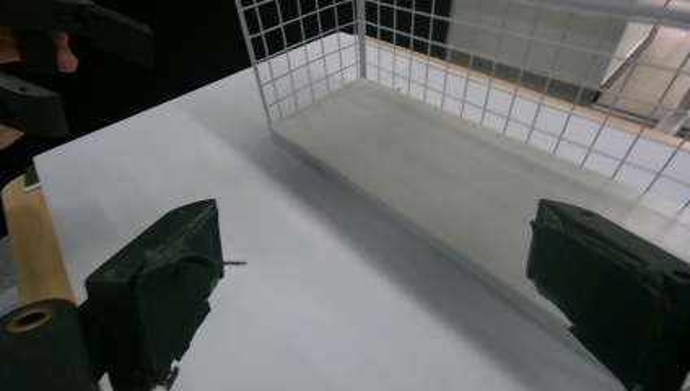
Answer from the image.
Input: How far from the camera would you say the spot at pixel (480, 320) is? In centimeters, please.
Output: 24.2 centimeters or so.
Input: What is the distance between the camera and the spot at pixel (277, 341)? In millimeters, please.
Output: Looks like 245 millimeters.
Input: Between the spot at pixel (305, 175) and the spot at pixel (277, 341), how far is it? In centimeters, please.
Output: Best guess: 17.1 centimeters.
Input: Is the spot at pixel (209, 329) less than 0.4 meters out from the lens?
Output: Yes.
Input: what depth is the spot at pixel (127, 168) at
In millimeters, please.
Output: Approximately 399 millimeters.
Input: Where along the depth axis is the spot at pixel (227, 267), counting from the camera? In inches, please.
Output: Depth: 11.5 inches.
